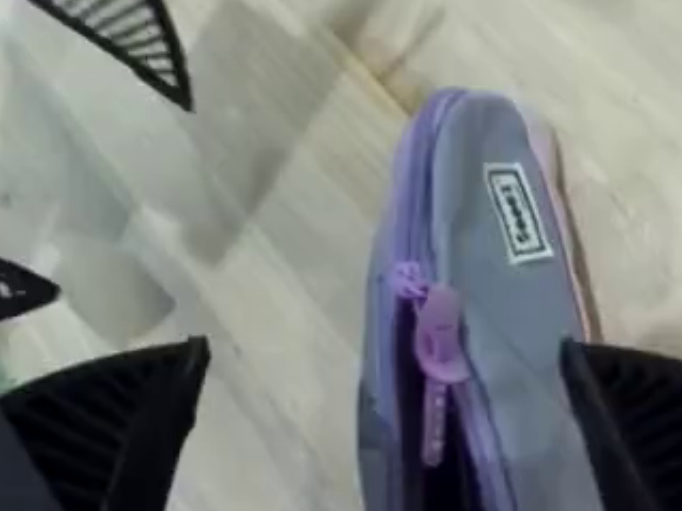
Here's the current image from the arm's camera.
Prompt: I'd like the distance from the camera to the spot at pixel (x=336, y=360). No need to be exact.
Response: 372 millimetres

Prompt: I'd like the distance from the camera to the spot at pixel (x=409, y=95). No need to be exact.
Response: 371 millimetres

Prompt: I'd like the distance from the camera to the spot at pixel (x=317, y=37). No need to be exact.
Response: 394 millimetres

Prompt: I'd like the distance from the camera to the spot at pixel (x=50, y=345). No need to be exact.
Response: 437 millimetres

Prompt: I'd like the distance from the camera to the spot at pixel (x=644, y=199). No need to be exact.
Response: 325 millimetres

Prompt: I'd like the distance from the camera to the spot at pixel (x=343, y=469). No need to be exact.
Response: 364 millimetres

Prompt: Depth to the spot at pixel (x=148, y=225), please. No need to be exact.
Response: 421 millimetres

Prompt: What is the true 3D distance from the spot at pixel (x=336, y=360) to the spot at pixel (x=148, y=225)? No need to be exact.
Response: 129 millimetres

